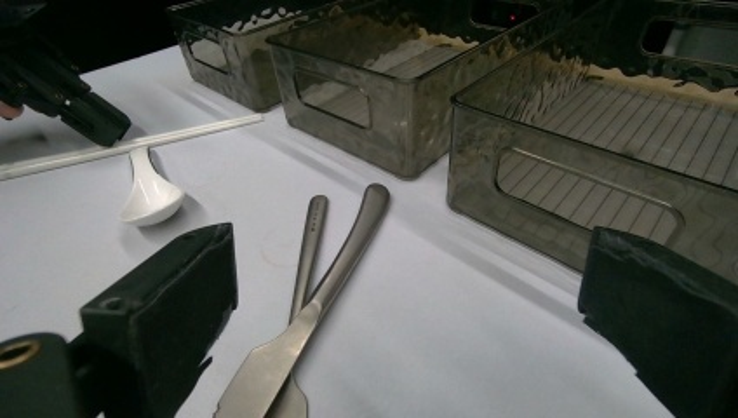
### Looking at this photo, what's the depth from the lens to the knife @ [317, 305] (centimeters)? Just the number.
19.8

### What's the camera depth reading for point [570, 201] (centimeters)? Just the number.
24.5

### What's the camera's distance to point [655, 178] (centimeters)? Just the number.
15.2

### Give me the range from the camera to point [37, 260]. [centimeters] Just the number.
24.4

